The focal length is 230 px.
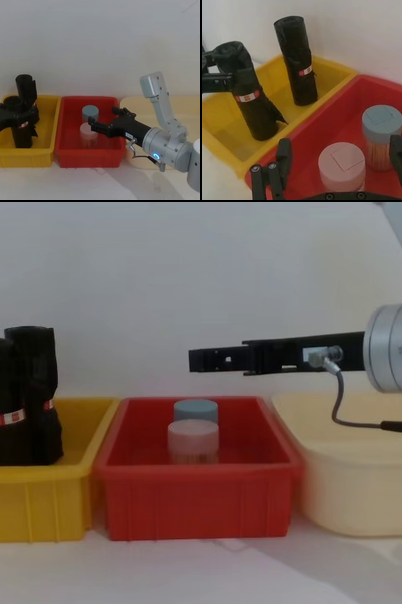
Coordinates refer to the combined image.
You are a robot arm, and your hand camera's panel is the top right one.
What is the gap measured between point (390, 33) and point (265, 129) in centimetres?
24.4

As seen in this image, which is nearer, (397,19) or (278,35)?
(397,19)

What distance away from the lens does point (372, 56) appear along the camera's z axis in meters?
0.377

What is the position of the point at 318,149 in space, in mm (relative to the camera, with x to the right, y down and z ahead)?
(24, 72, 346)

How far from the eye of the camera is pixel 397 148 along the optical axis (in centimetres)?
15.6

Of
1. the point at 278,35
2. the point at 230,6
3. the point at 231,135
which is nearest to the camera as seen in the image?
the point at 278,35

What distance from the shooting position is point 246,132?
41.8cm

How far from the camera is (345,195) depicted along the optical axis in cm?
11.0

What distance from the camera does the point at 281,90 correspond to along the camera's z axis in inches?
19.13

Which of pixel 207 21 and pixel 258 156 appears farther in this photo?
pixel 207 21

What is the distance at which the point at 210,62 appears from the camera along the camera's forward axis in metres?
0.323

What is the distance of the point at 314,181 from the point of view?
319 millimetres

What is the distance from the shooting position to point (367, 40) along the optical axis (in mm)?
368

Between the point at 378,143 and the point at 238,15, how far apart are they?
47.2 cm

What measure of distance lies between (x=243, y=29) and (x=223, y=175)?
0.376m

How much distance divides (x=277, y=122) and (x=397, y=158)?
25.7cm

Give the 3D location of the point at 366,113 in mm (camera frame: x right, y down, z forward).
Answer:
(81, 17, 287)
